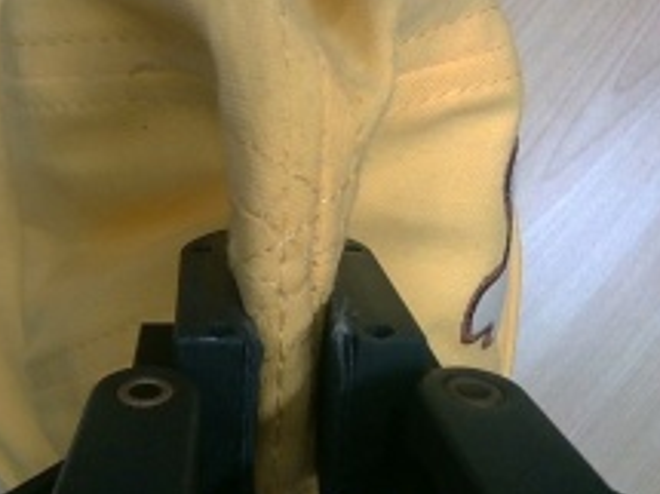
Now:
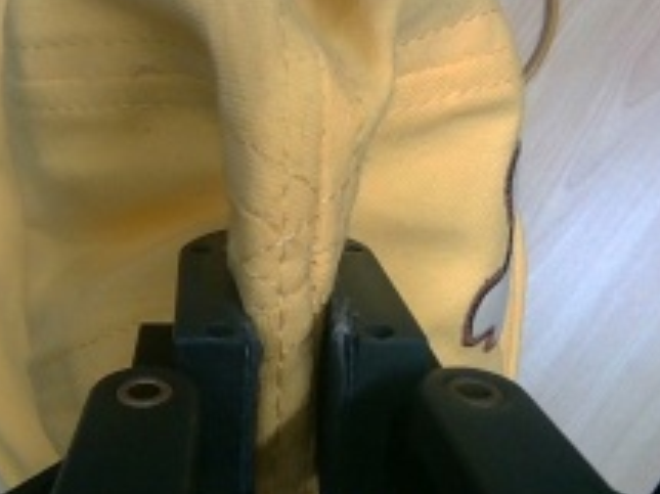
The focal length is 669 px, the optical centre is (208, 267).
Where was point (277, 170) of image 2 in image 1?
moved
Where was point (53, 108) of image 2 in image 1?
moved
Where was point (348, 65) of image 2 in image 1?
moved
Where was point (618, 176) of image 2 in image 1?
out of view
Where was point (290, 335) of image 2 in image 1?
moved
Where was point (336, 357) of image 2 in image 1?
on the gripper
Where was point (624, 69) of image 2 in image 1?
out of view
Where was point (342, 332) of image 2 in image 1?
on the gripper
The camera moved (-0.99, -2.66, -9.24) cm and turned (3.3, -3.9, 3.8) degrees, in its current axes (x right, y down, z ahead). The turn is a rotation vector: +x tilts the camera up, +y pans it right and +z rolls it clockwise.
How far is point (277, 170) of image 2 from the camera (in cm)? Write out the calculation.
Same point in image 1: it moved, so can't triangulate
Depth by eye ≈ 8.5 cm
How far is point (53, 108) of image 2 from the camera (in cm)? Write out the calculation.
Same point in image 1: it moved, so can't triangulate
Depth by eye ≈ 14.1 cm
